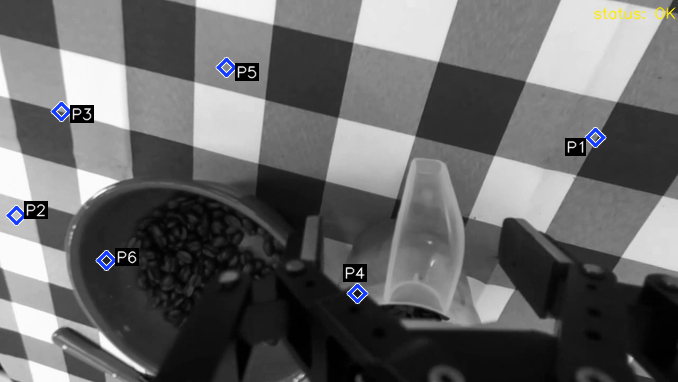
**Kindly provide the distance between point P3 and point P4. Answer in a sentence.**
It comes to 25.5 cm.

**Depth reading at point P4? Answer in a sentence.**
It's roughly 9.9 cm from the lens.

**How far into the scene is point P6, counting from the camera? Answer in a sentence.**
It's 25.5 cm away.

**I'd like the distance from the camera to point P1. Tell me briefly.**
Roughly 20.6 cm.

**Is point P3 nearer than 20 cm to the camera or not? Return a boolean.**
false

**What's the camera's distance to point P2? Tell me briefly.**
30.6 cm.

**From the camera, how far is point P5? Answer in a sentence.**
The camera is 22.3 cm from point P5.

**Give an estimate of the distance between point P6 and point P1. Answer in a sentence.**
I'd say 30.2 cm.

